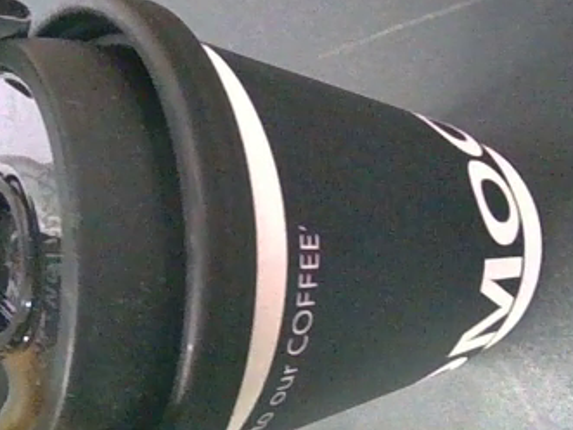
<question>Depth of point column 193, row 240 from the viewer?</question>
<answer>About 8.6 cm</answer>
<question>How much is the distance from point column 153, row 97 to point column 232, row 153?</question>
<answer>About 1.5 cm</answer>
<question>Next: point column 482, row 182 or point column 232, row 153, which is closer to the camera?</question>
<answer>Point column 232, row 153</answer>
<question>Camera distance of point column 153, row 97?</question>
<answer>About 9.5 cm</answer>
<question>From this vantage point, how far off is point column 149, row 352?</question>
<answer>About 8.7 cm</answer>
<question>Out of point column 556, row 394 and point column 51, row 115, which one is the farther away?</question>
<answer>Point column 556, row 394</answer>
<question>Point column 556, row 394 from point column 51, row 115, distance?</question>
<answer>About 13.3 cm</answer>
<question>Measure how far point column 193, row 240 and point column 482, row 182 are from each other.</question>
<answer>About 7.8 cm</answer>
